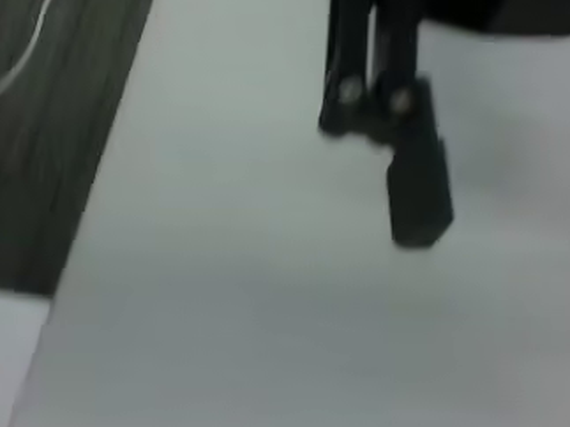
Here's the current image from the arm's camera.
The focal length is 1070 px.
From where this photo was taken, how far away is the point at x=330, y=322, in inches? around 12.3 in
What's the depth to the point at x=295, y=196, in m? around 0.332 m
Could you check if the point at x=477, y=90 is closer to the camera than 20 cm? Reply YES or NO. NO
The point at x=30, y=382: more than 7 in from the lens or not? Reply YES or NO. YES
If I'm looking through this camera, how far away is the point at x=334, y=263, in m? around 0.320 m
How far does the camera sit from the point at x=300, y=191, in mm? around 333 mm
